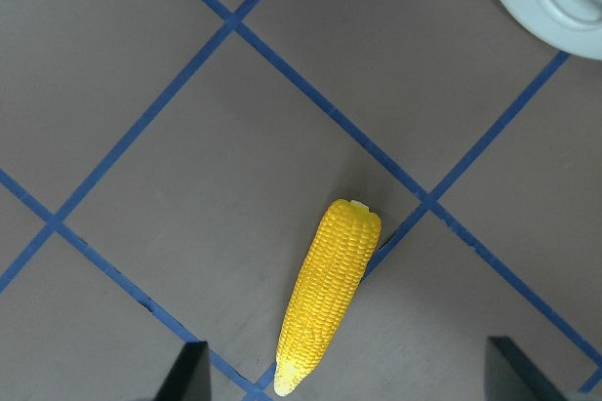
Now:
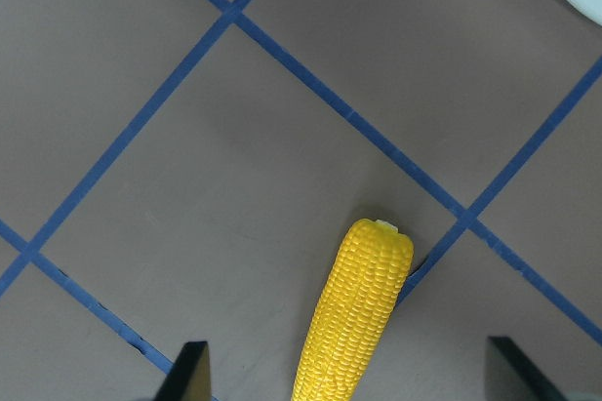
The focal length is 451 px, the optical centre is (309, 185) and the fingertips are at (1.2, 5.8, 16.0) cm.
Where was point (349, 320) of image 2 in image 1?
[325, 281]
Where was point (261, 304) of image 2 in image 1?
[253, 271]
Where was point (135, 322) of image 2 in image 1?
[144, 284]
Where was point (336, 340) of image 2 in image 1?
[314, 299]
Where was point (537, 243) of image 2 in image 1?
[487, 223]
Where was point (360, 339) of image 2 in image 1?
[334, 298]
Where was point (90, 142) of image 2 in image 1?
[108, 130]
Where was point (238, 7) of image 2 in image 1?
[239, 17]
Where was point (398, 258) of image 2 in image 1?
[367, 231]
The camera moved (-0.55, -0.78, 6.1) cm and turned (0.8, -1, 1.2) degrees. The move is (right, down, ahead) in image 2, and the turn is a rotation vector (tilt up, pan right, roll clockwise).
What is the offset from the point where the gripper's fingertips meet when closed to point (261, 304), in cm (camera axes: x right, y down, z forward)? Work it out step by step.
Match in image 1: (253, 271)
Lens distortion: small
With the camera's turn undone = (253, 271) rotated by (-0.8, 1, -1.2) degrees = (263, 278)
Disparity in y = 278 − 304 = -26 px
Pixels from centre = 278 − 185 = 93 px
Depth = (focal length × move down − pixels from centre × move ahead) / disparity = (451 × (-0.78) − 93 × 6.1) / (-26) = (-351.78 − 567.3) / (-26) = -919.08 / (-26) = 35.3 cm
Right of the camera = (x − centre x) × depth / focal length = (261 − 309) × 35.3 / 451 = -3.8 cm
Down from the camera = (y − centre y) × depth / focal length = (304 − 185) × 35.3 / 451 = 9.3 cm
From the fingertips = (right, down, depth) − fingertips = (-3.8, 9.3, 35.3) − (1.2, 5.8, 16.0) = (-5.0, 3.5, 19.3) cm
Would closing now pinch that exact spot? no
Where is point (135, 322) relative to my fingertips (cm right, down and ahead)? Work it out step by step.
Match in image 1: (144, 284)
Lens distortion: small
With the camera's turn undone = (144, 284) rotated by (-0.8, 1, -1.2) degrees = (155, 293)
Disparity in y = 293 − 322 = -29 px
Pixels from centre = 293 − 185 = 108 px
Depth = (focal length × move down − pixels from centre × move ahead) / disparity = (451 × (-0.78) − 108 × 6.1) / (-29) = (-351.78 − 658.8) / (-29) = -1010.58 / (-29) = 34.8 cm
Right of the camera = (x − centre x) × depth / focal length = (135 − 309) × 34.8 / 451 = -13.4 cm
Down from the camera = (y − centre y) × depth / focal length = (322 − 185) × 34.8 / 451 = 10.6 cm
From the fingertips = (right, down, depth) − fingertips = (-13.4, 10.6, 34.8) − (1.2, 5.8, 16.0) = (-14.6, 4.8, 18.8) cm
Would closing now pinch that exact spot? no
